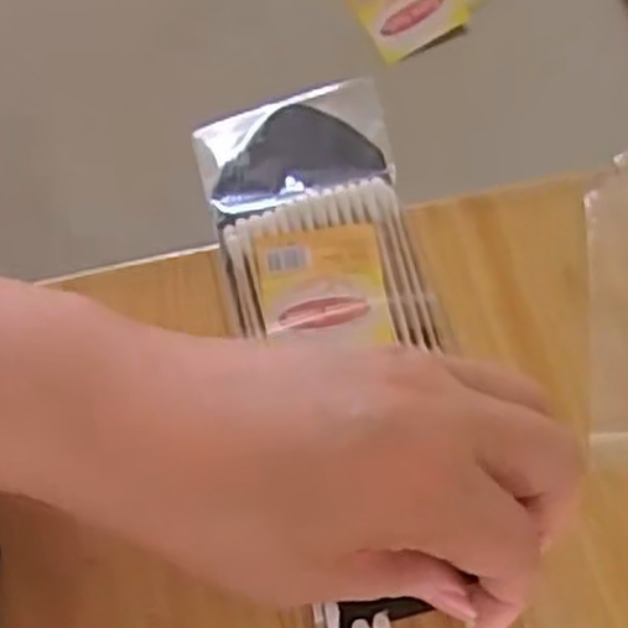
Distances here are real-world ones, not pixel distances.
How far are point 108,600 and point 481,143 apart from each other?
0.257m

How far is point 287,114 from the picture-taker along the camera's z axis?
358 millimetres

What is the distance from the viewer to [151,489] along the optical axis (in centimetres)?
23.4

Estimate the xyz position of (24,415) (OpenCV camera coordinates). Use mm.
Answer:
(-68, 25, 236)

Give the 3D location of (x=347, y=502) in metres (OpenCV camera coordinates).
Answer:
(0.008, 0.045, 0.227)

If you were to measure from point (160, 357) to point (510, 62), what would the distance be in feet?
0.807

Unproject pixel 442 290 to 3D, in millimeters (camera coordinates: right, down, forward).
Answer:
(43, -7, 318)

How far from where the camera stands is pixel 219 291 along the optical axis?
1.077ft

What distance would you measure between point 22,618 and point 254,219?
146mm

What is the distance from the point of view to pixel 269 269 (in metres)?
0.321

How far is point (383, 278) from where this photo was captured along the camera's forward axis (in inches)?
12.46

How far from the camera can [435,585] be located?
269mm

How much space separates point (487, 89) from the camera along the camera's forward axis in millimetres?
426

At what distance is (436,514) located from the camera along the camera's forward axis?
0.229m

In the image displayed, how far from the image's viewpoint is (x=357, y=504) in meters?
0.227

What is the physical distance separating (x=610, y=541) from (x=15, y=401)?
17.3 centimetres
